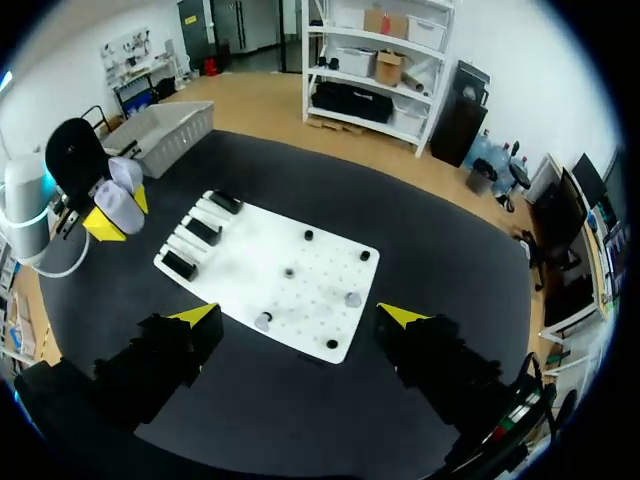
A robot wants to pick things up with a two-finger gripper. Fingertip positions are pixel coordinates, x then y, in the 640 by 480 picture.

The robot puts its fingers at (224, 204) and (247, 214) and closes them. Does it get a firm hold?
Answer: No

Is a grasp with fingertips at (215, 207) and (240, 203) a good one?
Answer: No

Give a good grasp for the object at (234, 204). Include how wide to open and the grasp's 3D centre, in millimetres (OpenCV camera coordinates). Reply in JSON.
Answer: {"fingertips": [[219, 215], [235, 195]], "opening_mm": 42, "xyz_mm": [-122, -44, 312]}

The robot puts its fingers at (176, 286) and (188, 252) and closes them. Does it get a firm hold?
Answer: Yes

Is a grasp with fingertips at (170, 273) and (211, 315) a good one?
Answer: No

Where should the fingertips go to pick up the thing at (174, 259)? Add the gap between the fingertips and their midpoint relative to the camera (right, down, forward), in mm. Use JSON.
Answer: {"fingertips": [[177, 283], [193, 258]], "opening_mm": 43, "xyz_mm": [-163, 50, 250]}

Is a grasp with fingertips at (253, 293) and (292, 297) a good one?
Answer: No

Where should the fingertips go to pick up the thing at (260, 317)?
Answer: [[252, 316], [283, 328]]

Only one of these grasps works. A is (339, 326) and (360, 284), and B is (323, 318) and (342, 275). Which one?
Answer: A

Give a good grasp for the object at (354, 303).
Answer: [[339, 294], [362, 315]]

